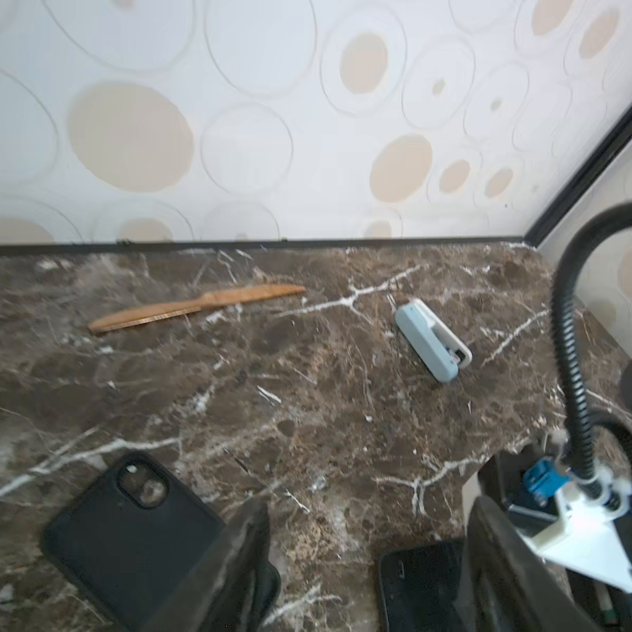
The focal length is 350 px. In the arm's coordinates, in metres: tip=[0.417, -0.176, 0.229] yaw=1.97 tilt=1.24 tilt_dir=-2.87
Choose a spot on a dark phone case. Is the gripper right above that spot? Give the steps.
Dark phone case: pixel (124, 549)
Spot straight below the gripper: (251, 612)
Offset right in the image ~ -0.091 m
Offset up in the image ~ 0.029 m
Image right, in the arm's axes = (cos(yaw), sin(yaw)) = (cos(1.97), sin(1.97)) = (-0.389, 0.921)
Image up, in the arm's axes = (-sin(yaw), cos(yaw)) = (-0.921, -0.389)
Move = offset right * image right + offset up * image up = -0.091 * (-0.389, 0.921) + 0.029 * (-0.921, -0.389) = (0.009, -0.095) m
Goal = tip + move = (0.417, -0.176) + (0.009, -0.095) = (0.426, -0.271) m
Distance to move = sqrt(0.009**2 + (-0.095)**2) = 0.095 m
Lined up (within 0.02 m)? 0.095 >= 0.02, so no
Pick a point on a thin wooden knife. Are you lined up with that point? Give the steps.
Thin wooden knife: pixel (243, 295)
Spot straight below the gripper: (251, 612)
Offset right in the image ~ -0.065 m
Offset up in the image ~ 0.262 m
Image right, in the arm's axes = (cos(yaw), sin(yaw)) = (cos(1.97), sin(1.97)) = (-0.389, 0.921)
Image up, in the arm's axes = (-sin(yaw), cos(yaw)) = (-0.921, -0.389)
Move = offset right * image right + offset up * image up = -0.065 * (-0.389, 0.921) + 0.262 * (-0.921, -0.389) = (-0.216, -0.162) m
Goal = tip + move = (0.417, -0.176) + (-0.216, -0.162) = (0.201, -0.338) m
Distance to move = sqrt((-0.216)**2 + (-0.162)**2) = 0.270 m
Lined up (within 0.02 m)? 0.270 >= 0.02, so no
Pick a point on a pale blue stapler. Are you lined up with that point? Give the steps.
Pale blue stapler: pixel (443, 352)
Spot straight below the gripper: (251, 612)
Offset right in the image ~ 0.172 m
Offset up in the image ~ 0.232 m
Image right, in the arm's axes = (cos(yaw), sin(yaw)) = (cos(1.97), sin(1.97)) = (-0.389, 0.921)
Image up, in the arm's axes = (-sin(yaw), cos(yaw)) = (-0.921, -0.389)
Move = offset right * image right + offset up * image up = 0.172 * (-0.389, 0.921) + 0.232 * (-0.921, -0.389) = (-0.281, 0.068) m
Goal = tip + move = (0.417, -0.176) + (-0.281, 0.068) = (0.136, -0.108) m
Distance to move = sqrt((-0.281)**2 + 0.068**2) = 0.289 m
Lined up (within 0.02 m)? 0.289 >= 0.02, so no
